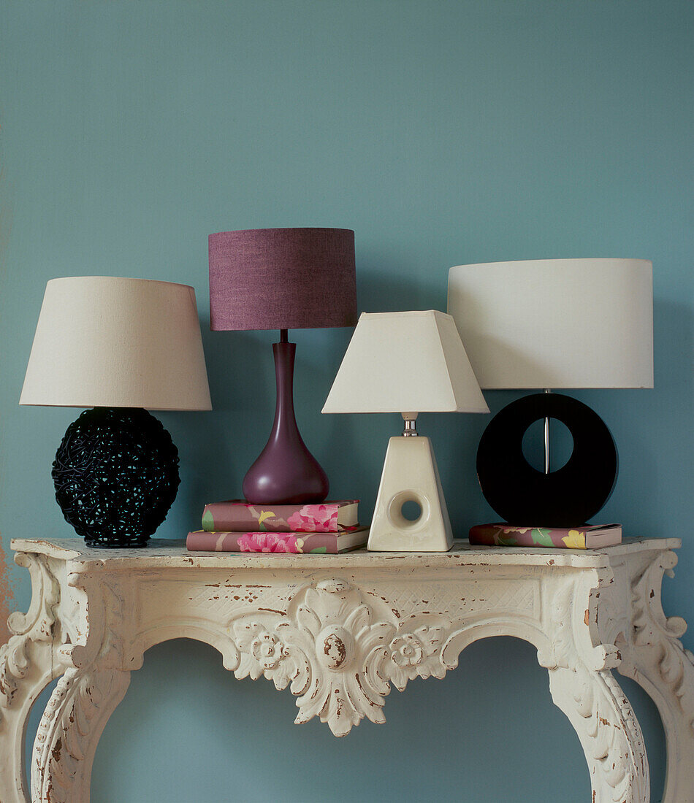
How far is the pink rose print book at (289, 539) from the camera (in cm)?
120.0
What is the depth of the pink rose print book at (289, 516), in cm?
123.0
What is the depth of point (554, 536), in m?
1.215
